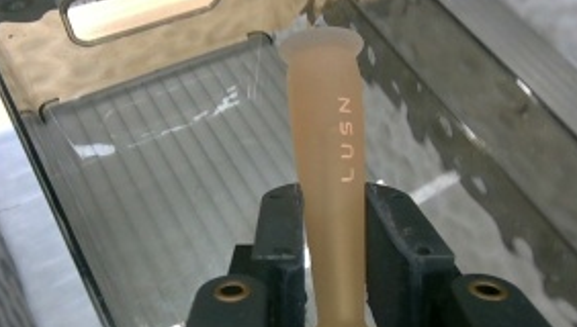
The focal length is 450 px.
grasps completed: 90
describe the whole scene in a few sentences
Two dark gripper jaws come in from the bottom edge and hold an upright peach-tan object with light lettering on it. Behind it is a transparent bin with a ribbed panel and a rounded cutout at the top left. Light reflects off the clear walls.
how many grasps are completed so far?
90 grasps
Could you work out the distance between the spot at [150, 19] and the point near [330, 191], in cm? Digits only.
20.4
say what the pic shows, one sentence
A dark two-jaw gripper is holding a peach-tan rod-like object with a flared end, with a see-through bin behind it.
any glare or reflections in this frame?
Yes, some bright glints
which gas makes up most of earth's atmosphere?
Nitrogen
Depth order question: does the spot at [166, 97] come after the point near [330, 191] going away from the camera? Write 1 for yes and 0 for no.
1
